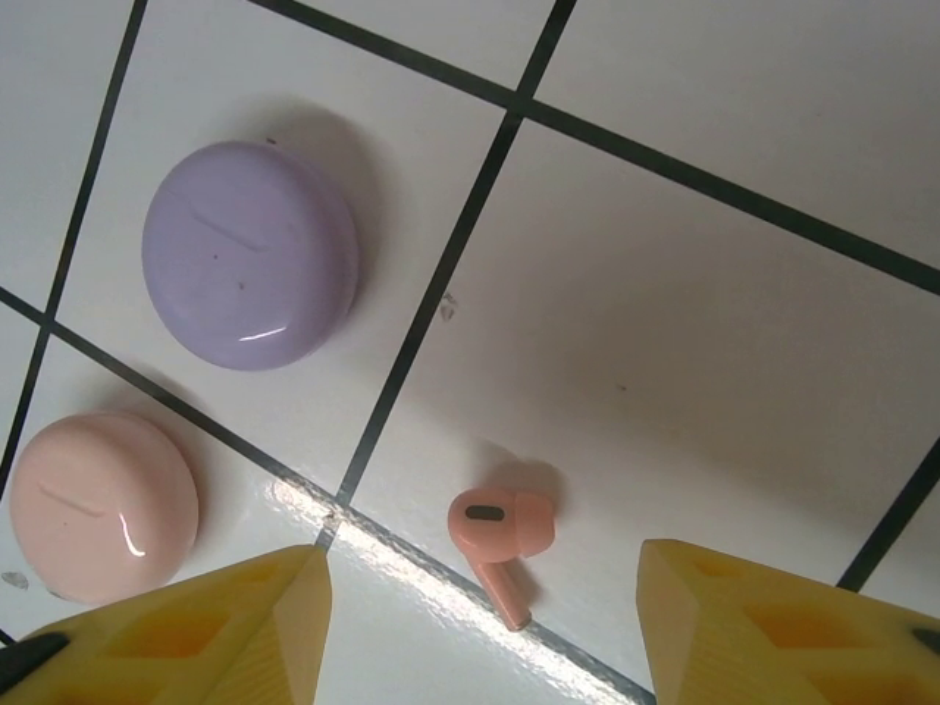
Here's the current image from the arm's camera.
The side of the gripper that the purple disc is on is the left.
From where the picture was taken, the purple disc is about 5 inches away.
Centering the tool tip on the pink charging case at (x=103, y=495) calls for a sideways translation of 3 inches left.
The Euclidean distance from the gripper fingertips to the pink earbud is 1 inch.
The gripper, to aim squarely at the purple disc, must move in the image up.
